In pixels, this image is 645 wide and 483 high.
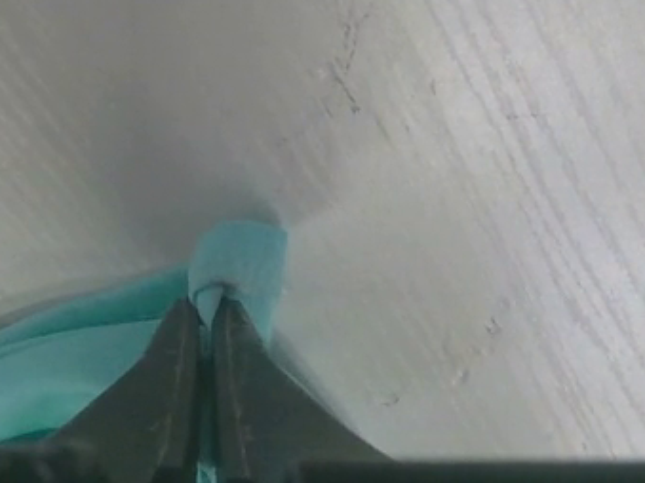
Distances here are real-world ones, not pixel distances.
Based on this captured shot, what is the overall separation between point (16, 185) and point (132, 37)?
0.04 m

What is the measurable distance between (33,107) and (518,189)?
0.09 metres

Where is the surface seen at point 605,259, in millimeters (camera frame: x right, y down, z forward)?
(55, 3, 156)

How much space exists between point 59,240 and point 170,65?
0.151 feet

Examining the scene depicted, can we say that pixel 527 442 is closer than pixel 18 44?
No

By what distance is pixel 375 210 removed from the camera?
14.7 centimetres

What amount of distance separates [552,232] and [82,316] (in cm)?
9.9

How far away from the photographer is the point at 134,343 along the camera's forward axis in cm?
16.0

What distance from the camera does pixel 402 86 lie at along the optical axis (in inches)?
5.20

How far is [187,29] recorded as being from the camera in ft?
0.41

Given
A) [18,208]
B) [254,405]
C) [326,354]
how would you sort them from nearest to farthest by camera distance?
[254,405] → [18,208] → [326,354]

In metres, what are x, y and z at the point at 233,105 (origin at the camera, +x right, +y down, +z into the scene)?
(-0.016, -0.024, 0.132)

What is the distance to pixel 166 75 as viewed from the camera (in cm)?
12.8

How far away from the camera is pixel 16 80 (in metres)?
0.13

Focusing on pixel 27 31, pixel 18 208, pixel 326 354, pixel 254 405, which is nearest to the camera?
pixel 254 405

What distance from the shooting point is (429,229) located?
0.15m

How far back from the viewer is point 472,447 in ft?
0.62

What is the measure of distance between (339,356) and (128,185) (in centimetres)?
6.2

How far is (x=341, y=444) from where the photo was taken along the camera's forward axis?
3.20 inches

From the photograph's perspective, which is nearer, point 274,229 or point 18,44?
point 18,44

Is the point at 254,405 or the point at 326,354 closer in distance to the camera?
the point at 254,405

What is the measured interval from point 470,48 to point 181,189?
0.06 metres

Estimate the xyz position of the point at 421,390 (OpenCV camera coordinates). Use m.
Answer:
(0.022, 0.034, 0.176)
